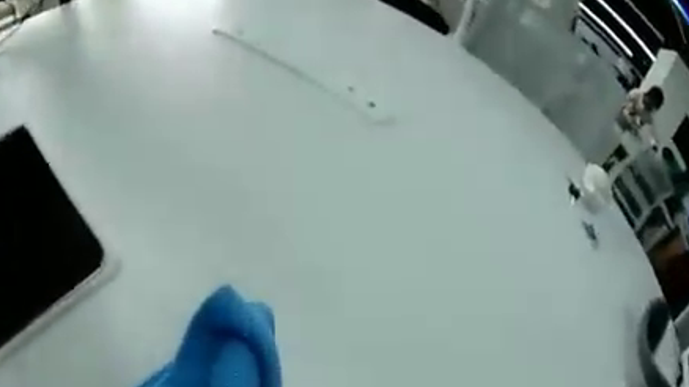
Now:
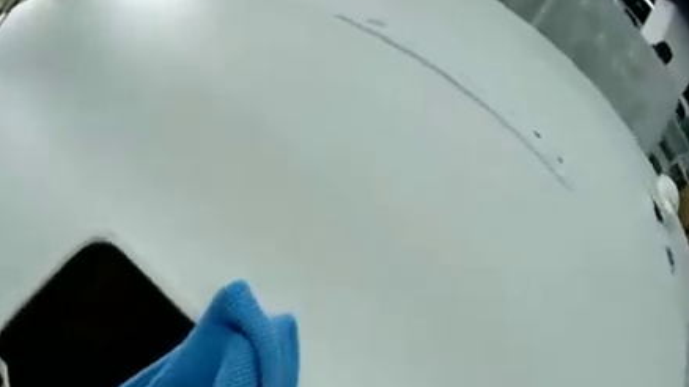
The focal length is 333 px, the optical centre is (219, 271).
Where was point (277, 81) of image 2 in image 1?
[136, 65]
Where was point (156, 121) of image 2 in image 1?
[67, 85]
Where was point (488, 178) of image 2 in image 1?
[255, 103]
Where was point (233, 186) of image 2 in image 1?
[84, 107]
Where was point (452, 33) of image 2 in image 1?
[316, 36]
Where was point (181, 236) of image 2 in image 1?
[53, 125]
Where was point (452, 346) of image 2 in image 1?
[165, 169]
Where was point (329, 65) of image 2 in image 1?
[175, 56]
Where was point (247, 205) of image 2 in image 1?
[86, 114]
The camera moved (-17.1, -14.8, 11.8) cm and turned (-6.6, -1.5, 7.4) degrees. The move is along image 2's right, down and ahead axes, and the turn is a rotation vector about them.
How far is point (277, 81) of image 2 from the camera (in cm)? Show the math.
In image 1: (136, 65)
Lens distortion: too large to triangulate
Depth by eye ≈ 20.5 cm
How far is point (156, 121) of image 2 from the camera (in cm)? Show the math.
In image 1: (67, 85)
Lens distortion: too large to triangulate
Depth by eye ≈ 19.5 cm
